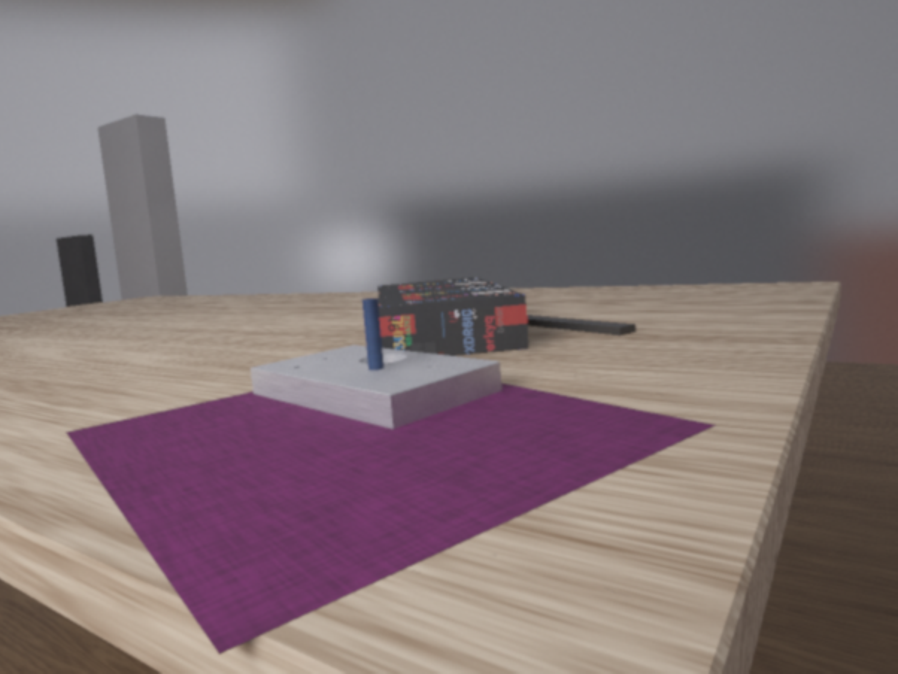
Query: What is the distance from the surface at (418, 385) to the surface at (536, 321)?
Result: approx. 32.4 centimetres
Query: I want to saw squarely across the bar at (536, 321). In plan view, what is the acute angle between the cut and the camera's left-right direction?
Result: approx. 34 degrees
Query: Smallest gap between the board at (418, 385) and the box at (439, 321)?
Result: approx. 2.3 centimetres
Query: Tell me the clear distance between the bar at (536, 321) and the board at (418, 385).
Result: approx. 20.3 centimetres
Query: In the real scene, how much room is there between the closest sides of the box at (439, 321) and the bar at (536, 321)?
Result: approx. 1.1 centimetres
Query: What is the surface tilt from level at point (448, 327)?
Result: approx. 90 degrees
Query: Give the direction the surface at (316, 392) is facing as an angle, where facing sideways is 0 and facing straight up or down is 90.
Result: approx. 0 degrees
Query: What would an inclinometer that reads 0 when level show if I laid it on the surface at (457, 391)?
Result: approx. 90 degrees
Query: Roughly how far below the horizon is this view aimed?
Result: approx. 9 degrees
